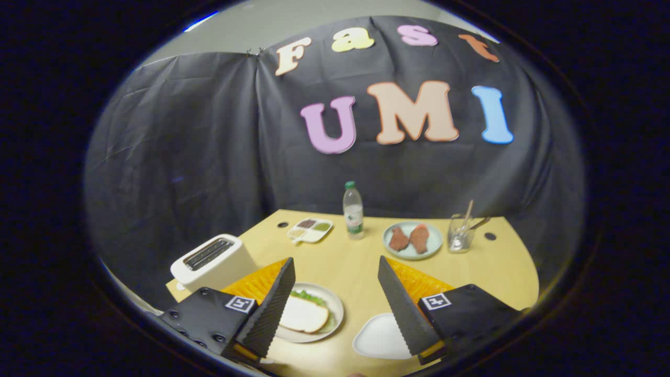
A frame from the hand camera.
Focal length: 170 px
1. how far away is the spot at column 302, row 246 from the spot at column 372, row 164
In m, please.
0.490 metres
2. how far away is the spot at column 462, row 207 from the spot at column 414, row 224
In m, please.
0.284 metres
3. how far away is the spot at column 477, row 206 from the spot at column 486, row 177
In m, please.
0.160 metres
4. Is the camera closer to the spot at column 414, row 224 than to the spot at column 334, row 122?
Yes
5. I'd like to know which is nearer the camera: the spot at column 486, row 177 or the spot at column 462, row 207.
The spot at column 486, row 177
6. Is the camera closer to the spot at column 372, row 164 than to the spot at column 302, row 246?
No
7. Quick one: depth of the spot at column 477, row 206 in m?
0.597 metres
